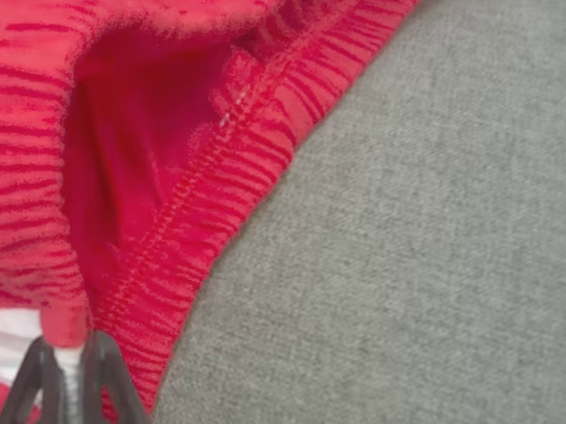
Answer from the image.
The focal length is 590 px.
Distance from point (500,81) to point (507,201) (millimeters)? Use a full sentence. Between point (507,201) and point (500,81), the distance is 37 mm.
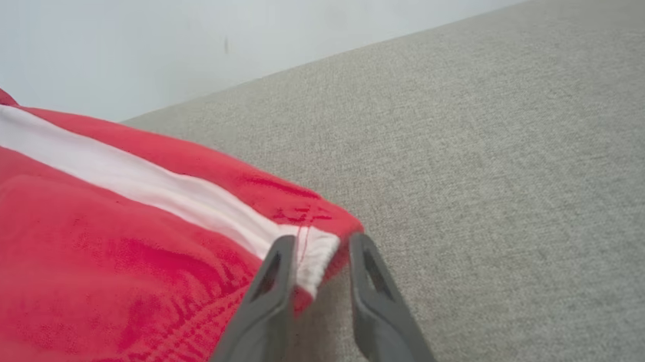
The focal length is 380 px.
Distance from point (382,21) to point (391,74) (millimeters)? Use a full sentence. Between point (391,74) and point (382,21), the distance is 275 mm.
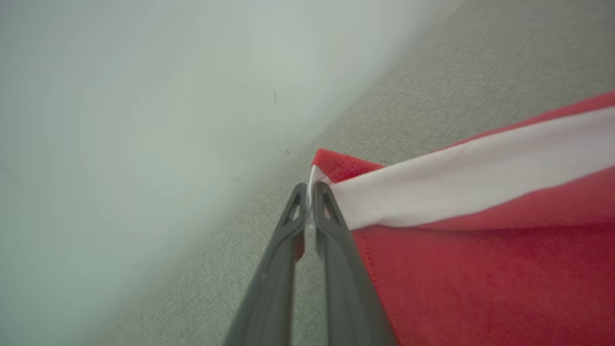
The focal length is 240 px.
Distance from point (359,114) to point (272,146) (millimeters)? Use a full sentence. Between point (272,146) and point (359,114), the distance is 188 mm.
